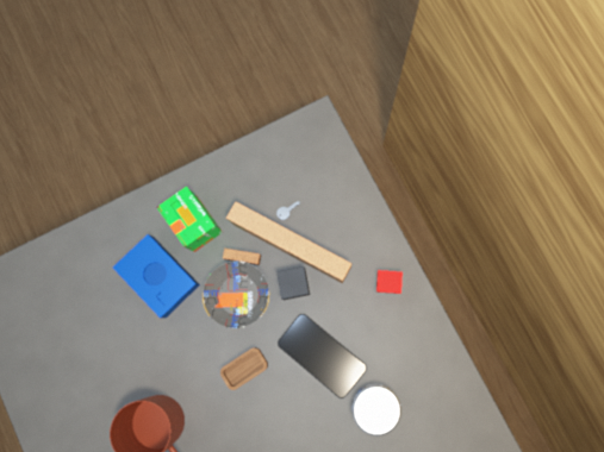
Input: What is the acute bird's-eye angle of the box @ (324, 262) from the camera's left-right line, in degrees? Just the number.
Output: 29
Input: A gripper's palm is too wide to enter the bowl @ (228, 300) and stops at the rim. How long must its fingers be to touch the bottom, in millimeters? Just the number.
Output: 26
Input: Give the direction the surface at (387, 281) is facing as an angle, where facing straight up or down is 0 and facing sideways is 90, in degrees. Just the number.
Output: 0
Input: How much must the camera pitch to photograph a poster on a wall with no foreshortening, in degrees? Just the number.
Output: 80
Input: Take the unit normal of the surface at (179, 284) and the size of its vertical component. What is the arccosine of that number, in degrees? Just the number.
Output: 0
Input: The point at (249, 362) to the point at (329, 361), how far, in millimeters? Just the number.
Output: 145
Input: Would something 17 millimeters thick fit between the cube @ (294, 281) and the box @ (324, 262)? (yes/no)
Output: no
